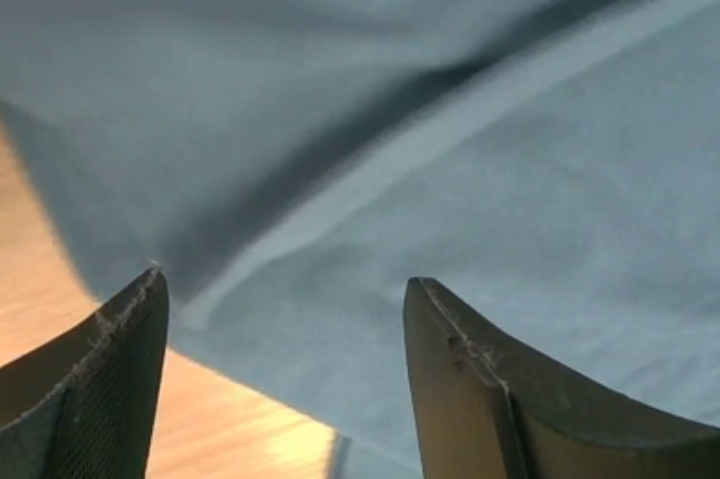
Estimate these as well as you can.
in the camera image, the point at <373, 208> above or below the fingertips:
above
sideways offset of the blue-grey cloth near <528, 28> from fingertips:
7.5cm right
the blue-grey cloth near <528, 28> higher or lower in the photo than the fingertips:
higher
